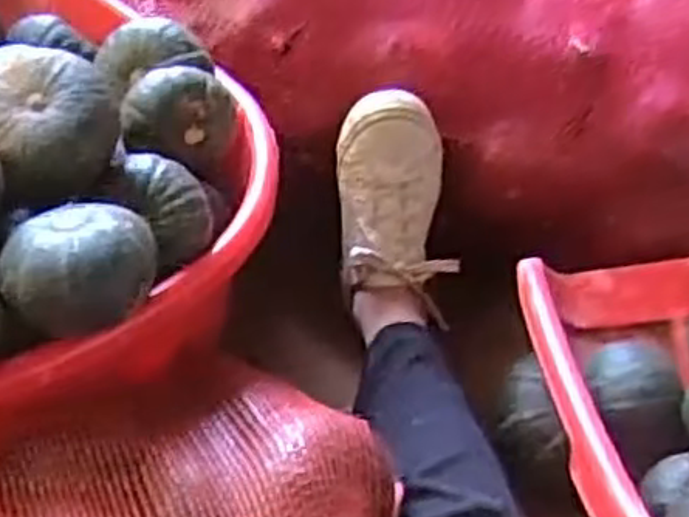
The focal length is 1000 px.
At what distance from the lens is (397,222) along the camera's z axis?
837 millimetres

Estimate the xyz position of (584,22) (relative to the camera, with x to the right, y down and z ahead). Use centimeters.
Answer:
(18.9, -19.0, 84.4)

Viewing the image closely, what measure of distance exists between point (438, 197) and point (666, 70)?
0.20 metres

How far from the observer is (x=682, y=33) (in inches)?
33.66

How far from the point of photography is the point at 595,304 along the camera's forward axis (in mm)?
845

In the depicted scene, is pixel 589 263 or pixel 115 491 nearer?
pixel 115 491

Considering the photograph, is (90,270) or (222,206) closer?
(90,270)

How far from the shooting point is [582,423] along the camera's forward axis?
2.282ft

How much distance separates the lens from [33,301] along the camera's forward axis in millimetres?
566

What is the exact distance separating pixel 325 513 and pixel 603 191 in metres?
0.39

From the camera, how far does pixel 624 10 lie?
857 millimetres

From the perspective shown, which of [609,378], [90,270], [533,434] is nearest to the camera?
[90,270]

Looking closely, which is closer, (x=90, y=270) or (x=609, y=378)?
(x=90, y=270)

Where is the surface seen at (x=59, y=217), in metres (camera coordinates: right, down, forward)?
(-0.176, -0.025, 0.600)

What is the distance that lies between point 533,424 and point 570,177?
20.3 cm

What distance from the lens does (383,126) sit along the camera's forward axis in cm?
81.0

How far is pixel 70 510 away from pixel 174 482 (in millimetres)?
65

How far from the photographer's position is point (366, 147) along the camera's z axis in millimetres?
818

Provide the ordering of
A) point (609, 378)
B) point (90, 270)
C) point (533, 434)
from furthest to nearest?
point (533, 434) > point (609, 378) > point (90, 270)

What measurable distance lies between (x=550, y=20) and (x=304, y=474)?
1.449ft

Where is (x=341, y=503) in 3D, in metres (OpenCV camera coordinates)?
(-0.003, 0.148, 0.606)

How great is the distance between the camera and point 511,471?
833mm

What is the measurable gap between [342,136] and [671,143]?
0.26m
